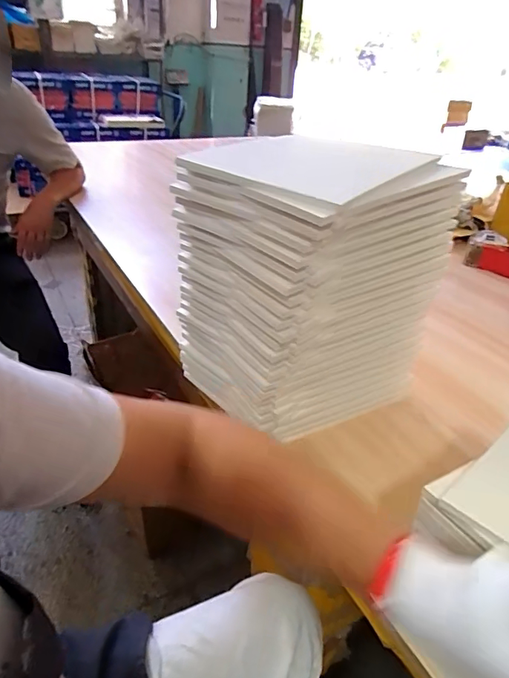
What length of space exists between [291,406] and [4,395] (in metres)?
0.353

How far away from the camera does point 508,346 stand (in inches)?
33.04

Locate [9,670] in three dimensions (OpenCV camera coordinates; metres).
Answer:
(-0.125, 0.169, 0.238)

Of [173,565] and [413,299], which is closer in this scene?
[413,299]

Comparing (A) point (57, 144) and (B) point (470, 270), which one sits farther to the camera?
(A) point (57, 144)

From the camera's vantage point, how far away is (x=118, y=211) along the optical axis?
4.278 feet

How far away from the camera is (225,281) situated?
0.509 metres

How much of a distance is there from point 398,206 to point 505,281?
0.741 meters

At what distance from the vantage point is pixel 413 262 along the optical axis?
0.538 meters

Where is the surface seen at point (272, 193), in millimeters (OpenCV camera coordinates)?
(16, -127, 409)

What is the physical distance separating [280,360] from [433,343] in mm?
409

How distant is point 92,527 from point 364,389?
42.36 inches

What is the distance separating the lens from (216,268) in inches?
20.24

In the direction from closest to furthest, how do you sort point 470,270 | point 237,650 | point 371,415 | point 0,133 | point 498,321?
point 237,650
point 371,415
point 498,321
point 470,270
point 0,133

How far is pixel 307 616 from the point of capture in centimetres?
52.4

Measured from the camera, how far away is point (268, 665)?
480 millimetres

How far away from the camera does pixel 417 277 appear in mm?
558

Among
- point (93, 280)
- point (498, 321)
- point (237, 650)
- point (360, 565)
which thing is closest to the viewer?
point (360, 565)

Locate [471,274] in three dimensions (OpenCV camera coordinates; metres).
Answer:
(0.502, -0.148, 1.077)

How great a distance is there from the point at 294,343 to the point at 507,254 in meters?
0.838

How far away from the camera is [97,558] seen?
1296mm

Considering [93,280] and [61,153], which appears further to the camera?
[93,280]

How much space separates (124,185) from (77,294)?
3.421 feet
